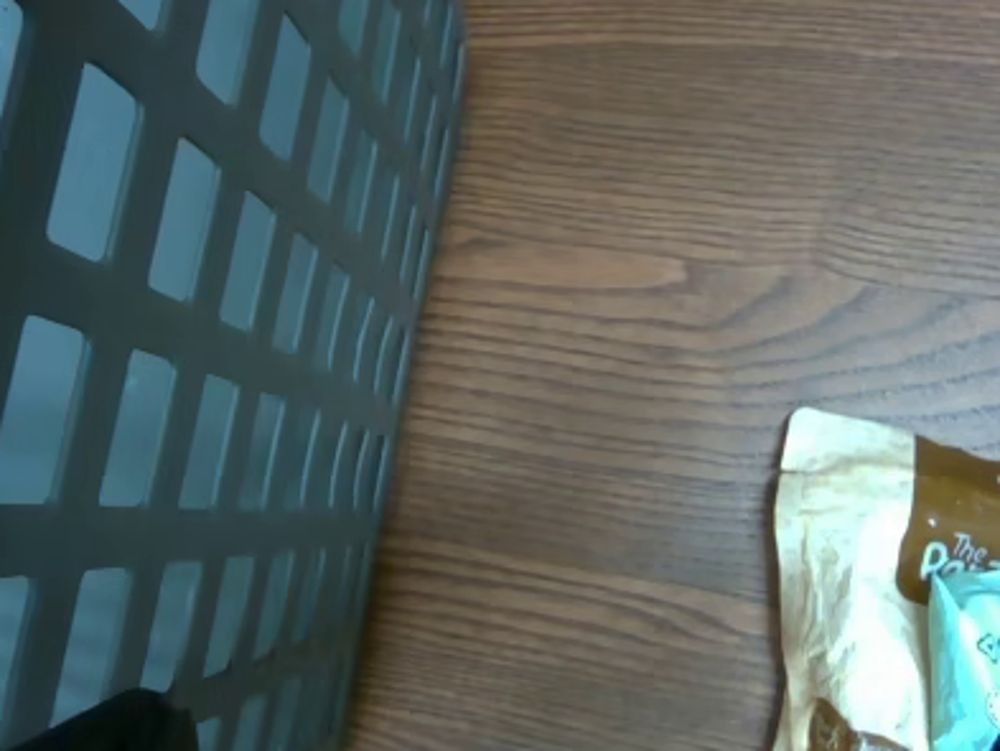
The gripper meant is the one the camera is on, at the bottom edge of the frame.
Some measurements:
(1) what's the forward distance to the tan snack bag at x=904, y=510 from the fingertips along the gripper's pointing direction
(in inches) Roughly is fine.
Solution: ~6 inches
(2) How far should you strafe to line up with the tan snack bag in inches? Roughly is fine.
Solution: right by 4 inches
